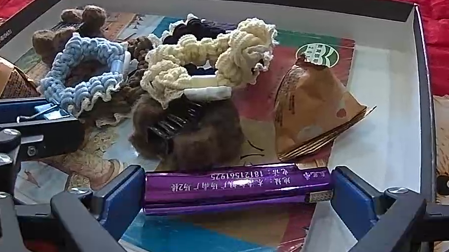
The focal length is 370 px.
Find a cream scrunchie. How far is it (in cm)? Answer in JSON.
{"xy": [242, 53], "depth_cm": 16.9}
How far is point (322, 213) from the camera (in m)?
0.149
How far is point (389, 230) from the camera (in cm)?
7.3
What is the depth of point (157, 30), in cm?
29.2
